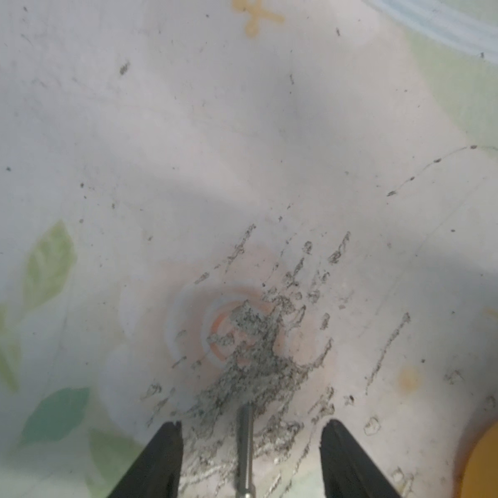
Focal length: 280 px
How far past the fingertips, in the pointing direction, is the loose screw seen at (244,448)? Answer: 1.0 centimetres
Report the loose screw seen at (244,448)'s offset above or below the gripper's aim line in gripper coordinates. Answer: 2.8 centimetres down
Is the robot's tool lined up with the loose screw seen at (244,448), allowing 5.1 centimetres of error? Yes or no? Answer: yes
